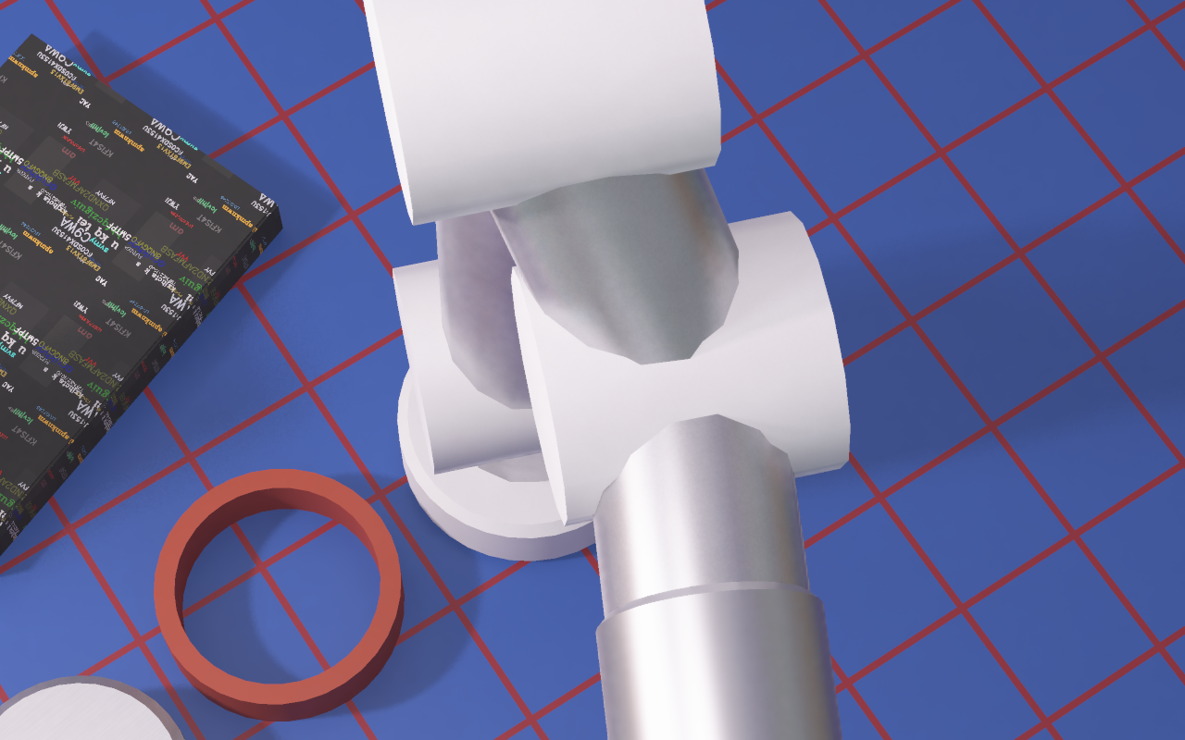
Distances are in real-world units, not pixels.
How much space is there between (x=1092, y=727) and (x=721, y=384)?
0.354m

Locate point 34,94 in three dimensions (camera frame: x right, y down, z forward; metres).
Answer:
(-0.221, -0.109, 1.142)

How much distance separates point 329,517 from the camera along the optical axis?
3.610ft

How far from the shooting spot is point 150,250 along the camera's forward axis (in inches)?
43.98

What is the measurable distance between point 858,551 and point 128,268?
301 millimetres

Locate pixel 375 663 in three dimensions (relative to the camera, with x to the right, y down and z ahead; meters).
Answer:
(-0.080, 0.108, 1.064)

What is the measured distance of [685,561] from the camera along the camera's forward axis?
768 mm

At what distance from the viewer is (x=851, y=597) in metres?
1.090

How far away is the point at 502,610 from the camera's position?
108.7 cm

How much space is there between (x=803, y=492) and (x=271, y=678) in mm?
214

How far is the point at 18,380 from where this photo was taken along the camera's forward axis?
1096 millimetres

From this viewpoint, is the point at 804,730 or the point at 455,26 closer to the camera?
the point at 455,26

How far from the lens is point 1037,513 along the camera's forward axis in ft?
3.619

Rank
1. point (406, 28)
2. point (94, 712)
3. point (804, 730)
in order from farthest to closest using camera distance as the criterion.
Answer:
point (94, 712), point (804, 730), point (406, 28)

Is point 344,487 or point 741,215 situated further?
point 741,215

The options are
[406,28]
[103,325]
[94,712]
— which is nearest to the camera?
[406,28]

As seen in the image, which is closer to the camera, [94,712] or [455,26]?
[455,26]

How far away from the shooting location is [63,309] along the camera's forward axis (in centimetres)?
110.8

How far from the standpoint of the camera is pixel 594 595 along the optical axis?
109.0 cm

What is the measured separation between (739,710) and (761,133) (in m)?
0.452

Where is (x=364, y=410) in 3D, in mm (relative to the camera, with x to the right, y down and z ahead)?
(-88, 16, 1117)

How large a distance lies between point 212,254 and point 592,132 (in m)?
0.423

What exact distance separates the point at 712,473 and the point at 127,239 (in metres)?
0.412
